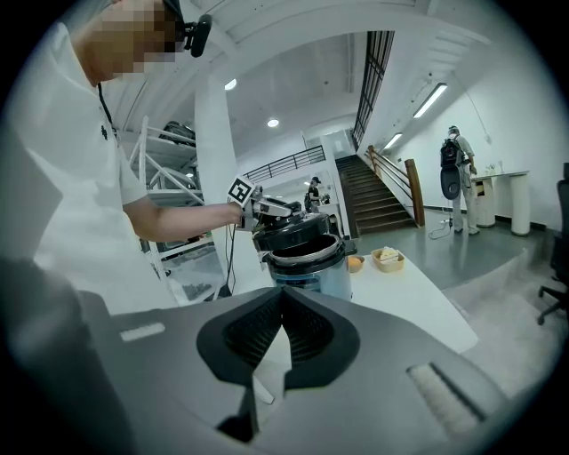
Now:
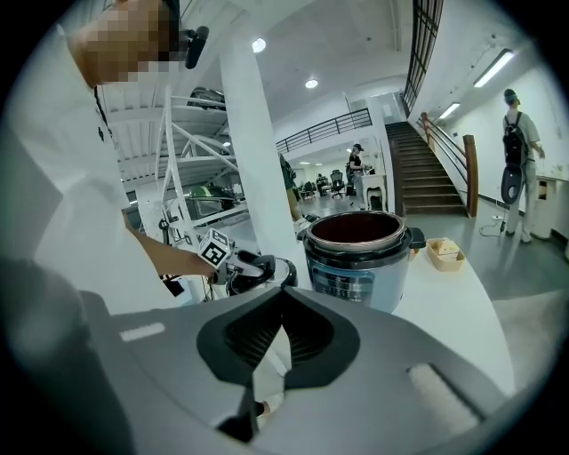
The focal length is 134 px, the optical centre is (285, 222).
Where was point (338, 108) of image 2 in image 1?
[295, 146]
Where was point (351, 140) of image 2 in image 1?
[307, 174]
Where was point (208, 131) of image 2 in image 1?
[176, 164]
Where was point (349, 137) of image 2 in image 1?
[306, 171]
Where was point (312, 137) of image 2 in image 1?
[272, 172]
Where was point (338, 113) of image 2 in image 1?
[295, 150]
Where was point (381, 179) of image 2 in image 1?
[335, 207]
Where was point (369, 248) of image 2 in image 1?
[315, 257]
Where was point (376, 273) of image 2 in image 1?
[321, 274]
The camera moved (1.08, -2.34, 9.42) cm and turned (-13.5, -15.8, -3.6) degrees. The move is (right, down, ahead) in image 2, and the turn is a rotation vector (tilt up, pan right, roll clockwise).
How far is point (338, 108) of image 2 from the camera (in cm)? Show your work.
In image 1: (295, 146)
Lens distortion: too large to triangulate
Estimated depth ~ 485.7 cm
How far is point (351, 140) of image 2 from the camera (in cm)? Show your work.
In image 1: (307, 174)
Lens distortion: too large to triangulate
Estimated depth ~ 501.2 cm
